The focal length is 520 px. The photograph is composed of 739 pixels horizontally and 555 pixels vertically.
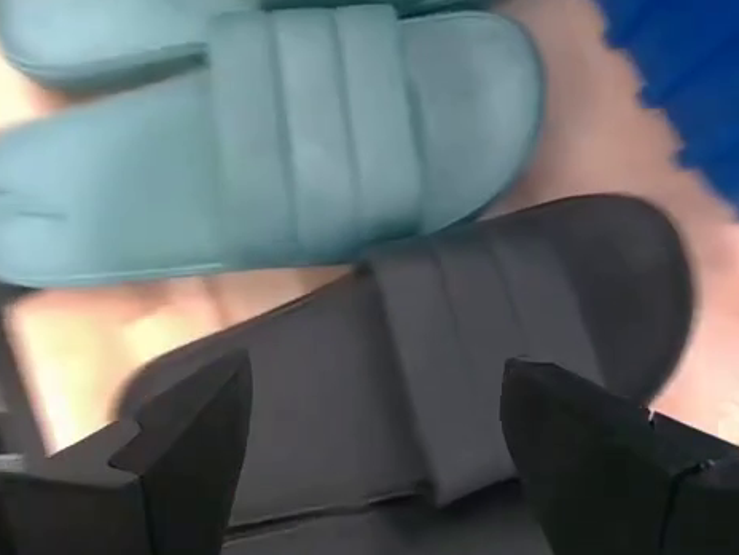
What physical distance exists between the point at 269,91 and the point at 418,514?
0.528 feet

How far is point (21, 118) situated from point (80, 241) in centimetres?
8.9

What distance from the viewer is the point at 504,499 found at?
17.8 cm

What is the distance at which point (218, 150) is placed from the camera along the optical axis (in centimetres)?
18.2

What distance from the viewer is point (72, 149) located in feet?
0.725

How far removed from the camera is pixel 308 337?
0.204 meters

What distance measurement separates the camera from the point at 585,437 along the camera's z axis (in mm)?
77

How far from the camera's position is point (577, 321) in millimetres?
187

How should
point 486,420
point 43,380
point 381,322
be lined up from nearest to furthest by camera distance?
point 486,420
point 381,322
point 43,380

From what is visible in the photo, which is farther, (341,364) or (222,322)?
(222,322)

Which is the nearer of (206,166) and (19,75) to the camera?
(206,166)

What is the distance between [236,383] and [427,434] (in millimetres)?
102

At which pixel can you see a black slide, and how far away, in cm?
(451, 361), 17.9 cm

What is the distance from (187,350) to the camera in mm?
211

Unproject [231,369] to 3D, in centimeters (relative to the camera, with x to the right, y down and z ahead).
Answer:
(-2.4, 1.6, 9.0)

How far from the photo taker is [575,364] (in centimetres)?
18.3

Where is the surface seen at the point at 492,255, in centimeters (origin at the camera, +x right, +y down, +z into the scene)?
(4.3, -0.8, 18.9)

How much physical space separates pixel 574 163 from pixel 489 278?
0.086m
